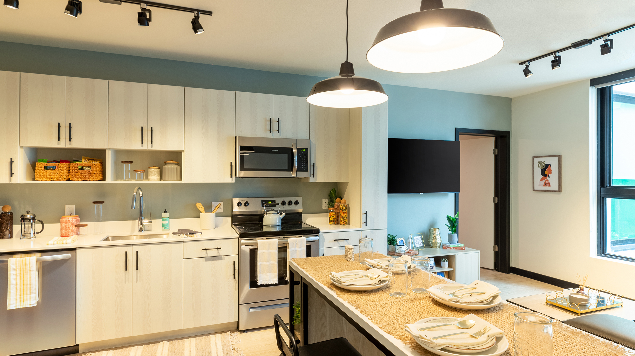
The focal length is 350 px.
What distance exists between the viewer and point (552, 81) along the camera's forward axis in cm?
427

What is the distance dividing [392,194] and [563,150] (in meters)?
2.21

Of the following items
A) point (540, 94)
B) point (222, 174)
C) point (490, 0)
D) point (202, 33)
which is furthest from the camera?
point (540, 94)

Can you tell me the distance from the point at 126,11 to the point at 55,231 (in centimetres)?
206

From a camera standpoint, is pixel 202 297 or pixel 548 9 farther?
pixel 202 297

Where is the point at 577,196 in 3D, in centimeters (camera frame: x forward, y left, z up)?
(425, -314, -22)

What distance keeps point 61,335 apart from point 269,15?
2923 mm

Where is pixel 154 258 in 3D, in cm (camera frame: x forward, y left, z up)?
(297, 137, -68)

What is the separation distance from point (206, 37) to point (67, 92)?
126 cm

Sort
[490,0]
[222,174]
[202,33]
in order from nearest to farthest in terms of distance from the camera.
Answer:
[490,0]
[202,33]
[222,174]

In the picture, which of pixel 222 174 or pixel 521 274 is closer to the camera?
pixel 222 174

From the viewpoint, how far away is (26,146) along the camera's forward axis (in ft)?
9.51

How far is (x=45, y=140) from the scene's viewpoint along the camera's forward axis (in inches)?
114

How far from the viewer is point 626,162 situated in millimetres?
3938

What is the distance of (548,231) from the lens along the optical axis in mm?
4582

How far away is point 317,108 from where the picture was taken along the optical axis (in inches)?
149

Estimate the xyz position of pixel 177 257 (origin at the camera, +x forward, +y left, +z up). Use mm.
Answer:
(3031, 1205, -684)

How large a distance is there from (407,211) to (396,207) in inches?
6.5

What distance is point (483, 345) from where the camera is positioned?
1077 mm

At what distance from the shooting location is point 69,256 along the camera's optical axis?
272 cm

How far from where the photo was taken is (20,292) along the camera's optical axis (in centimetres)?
258

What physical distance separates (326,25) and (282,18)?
351 millimetres

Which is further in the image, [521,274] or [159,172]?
[521,274]
